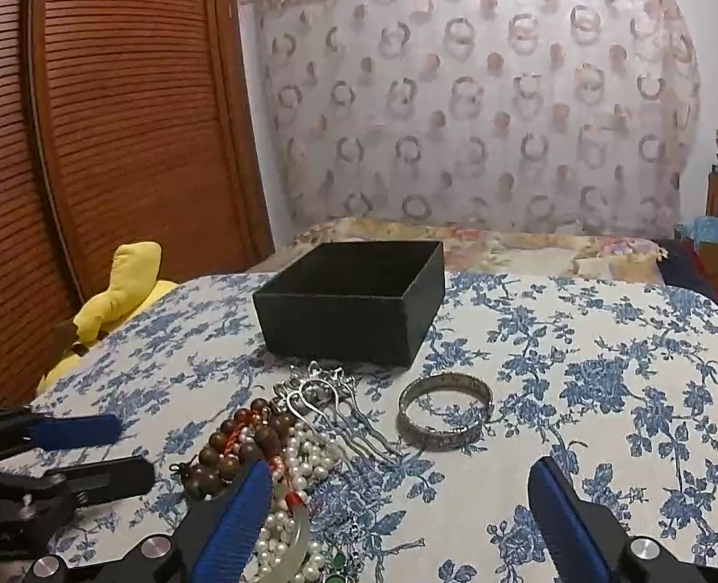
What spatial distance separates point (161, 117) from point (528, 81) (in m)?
1.635

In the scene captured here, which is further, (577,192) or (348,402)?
(577,192)

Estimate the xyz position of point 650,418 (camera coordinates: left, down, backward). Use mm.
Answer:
(-182, 74, -206)

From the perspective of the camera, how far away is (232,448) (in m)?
0.237

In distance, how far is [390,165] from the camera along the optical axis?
7.161 feet

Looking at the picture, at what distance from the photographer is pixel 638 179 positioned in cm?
170.0

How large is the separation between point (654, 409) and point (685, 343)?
0.341ft

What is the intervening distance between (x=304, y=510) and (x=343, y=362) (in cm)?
15.5

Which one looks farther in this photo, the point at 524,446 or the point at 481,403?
the point at 481,403

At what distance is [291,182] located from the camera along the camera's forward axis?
241.3 cm

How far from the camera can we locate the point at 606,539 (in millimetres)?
63

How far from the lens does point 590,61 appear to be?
1.581 metres

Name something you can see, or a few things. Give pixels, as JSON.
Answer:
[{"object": "pale jade bangle", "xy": [302, 547]}]

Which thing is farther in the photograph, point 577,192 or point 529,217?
point 529,217

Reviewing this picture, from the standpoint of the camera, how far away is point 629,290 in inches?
14.28

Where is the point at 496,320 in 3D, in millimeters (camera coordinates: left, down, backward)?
(-119, 24, -347)

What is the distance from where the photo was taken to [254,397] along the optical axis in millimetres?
299

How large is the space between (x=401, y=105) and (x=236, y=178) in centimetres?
104.7
